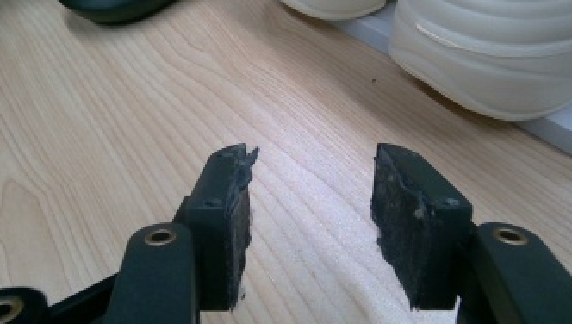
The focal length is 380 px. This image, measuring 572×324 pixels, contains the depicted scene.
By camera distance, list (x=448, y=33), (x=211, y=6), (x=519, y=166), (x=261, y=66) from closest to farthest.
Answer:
1. (x=448, y=33)
2. (x=519, y=166)
3. (x=261, y=66)
4. (x=211, y=6)

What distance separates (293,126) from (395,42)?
6.2cm

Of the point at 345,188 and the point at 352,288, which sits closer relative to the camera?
the point at 352,288

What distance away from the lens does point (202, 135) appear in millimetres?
195

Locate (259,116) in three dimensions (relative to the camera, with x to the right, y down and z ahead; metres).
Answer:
(-0.014, -0.024, 0.197)

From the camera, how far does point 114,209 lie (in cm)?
17.8

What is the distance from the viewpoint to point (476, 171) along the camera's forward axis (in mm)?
165

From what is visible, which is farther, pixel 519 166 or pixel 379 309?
pixel 519 166

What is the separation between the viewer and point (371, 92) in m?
0.197

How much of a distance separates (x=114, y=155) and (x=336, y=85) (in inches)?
4.88

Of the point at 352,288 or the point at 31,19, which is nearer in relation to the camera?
the point at 352,288

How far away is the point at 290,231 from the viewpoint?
6.33 inches

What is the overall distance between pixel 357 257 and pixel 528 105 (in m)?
0.090

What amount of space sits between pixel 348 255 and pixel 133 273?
0.105 meters

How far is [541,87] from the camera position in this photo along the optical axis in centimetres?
14.0

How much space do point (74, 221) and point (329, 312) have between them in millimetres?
126

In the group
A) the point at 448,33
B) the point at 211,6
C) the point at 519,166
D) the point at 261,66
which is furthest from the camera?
the point at 211,6

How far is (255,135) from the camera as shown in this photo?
0.625 feet

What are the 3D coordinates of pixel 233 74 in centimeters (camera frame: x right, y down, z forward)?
(-3.0, -5.1, 21.6)

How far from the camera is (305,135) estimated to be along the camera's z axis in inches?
7.35

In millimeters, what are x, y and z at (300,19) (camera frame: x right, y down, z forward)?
(9, -90, 235)

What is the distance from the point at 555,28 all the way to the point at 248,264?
0.460 feet

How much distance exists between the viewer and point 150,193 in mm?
180
